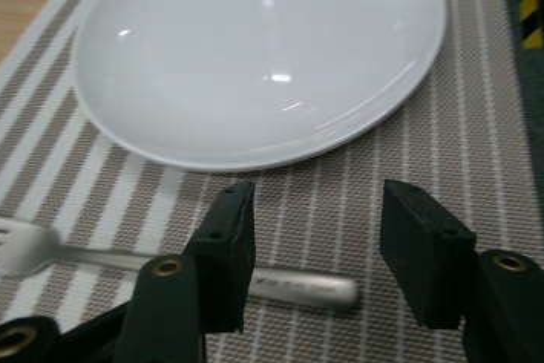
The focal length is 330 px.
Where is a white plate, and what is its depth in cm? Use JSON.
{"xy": [229, 85], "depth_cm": 18.1}
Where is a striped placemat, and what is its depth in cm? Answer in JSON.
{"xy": [54, 178], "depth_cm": 16.8}
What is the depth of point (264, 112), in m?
0.170
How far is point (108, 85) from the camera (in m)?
0.179
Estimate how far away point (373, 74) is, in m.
0.172
